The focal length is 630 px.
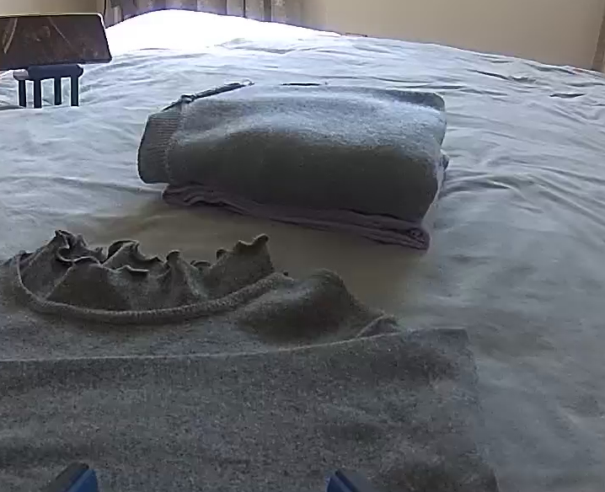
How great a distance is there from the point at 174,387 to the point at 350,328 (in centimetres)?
9.4

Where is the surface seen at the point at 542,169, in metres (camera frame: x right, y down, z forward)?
(0.233, -0.078, 0.575)

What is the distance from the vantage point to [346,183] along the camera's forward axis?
387 millimetres

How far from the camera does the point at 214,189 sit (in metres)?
0.417

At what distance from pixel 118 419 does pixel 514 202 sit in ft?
1.181

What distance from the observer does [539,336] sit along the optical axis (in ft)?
1.008

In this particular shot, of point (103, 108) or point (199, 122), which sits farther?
point (103, 108)

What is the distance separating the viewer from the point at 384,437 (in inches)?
8.89

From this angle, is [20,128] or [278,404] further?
[20,128]

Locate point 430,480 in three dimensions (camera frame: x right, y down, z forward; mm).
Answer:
(45, 77, 199)

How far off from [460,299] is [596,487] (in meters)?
0.143

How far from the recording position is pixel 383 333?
28.4cm

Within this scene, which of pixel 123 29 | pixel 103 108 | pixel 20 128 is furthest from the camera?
pixel 123 29

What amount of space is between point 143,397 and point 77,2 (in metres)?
2.444

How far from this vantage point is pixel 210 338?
0.929 ft

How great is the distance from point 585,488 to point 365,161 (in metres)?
0.234

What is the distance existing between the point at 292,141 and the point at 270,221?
0.055 meters

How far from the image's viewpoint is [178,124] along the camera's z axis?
42.8 centimetres

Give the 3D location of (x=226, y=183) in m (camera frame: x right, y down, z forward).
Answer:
(-0.049, -0.041, 0.406)

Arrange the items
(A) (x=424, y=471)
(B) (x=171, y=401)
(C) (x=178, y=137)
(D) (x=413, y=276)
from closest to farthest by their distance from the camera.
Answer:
(A) (x=424, y=471), (B) (x=171, y=401), (D) (x=413, y=276), (C) (x=178, y=137)

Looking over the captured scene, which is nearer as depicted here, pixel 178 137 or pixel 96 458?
pixel 96 458

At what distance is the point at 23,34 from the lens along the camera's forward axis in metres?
0.701

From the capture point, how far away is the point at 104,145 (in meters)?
0.555
